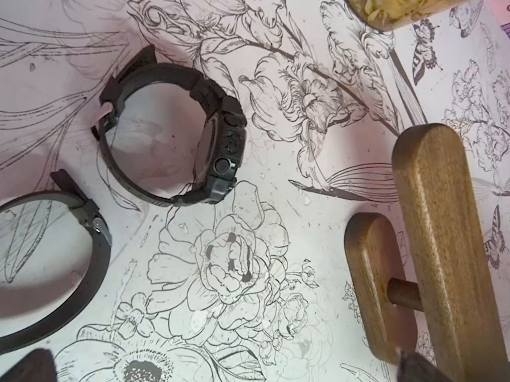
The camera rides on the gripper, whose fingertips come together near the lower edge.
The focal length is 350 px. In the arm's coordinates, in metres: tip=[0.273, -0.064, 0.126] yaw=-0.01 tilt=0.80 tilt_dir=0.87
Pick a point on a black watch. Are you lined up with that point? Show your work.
Black watch: at (142, 73)
Going straight down, the gripper lands at: (110, 293)
Error right in the image ≈ 0.006 m
Error up in the image ≈ 0.111 m
Image right, in the arm's axes = (cos(yaw), sin(yaw)) = (cos(-0.01), sin(-0.01)) = (1.000, -0.010)
Image up, in the arm's axes = (-sin(yaw), cos(yaw)) = (0.010, 1.000)
Move = error right × image right + error up × image up = 0.006 × (1.000, -0.010) + 0.111 × (0.010, 1.000) = (0.007, 0.111) m
Goal = tip + move = (0.273, -0.064) + (0.007, 0.111) = (0.280, 0.047) m
Distance to move = √(0.007² + 0.111²) = 0.111 m
Lined up (within 0.02 m)? 0.111 ≥ 0.02, so no
